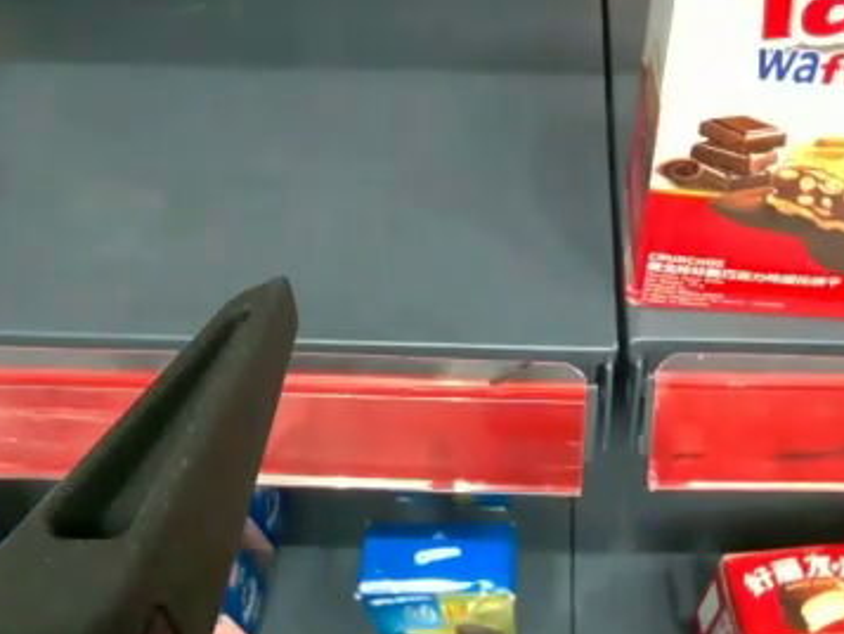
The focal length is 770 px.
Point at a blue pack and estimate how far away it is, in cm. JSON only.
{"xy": [438, 566], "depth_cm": 47.5}
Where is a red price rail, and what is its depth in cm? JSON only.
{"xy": [769, 422], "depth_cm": 22.9}
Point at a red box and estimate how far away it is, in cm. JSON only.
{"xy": [833, 611], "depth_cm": 47.4}
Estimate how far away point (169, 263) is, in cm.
25.1
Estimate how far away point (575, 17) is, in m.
0.333
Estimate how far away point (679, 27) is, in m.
0.159
